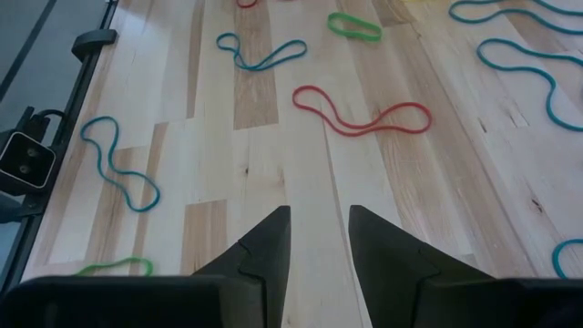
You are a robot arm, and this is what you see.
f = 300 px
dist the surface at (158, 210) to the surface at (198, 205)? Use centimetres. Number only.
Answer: 3.7
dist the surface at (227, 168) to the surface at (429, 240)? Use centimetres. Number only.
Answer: 18.1
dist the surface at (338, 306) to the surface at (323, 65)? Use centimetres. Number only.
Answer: 24.2
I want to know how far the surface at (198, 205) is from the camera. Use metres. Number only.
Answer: 0.263
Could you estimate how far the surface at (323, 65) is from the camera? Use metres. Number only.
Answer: 0.327
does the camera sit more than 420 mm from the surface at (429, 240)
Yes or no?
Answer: no
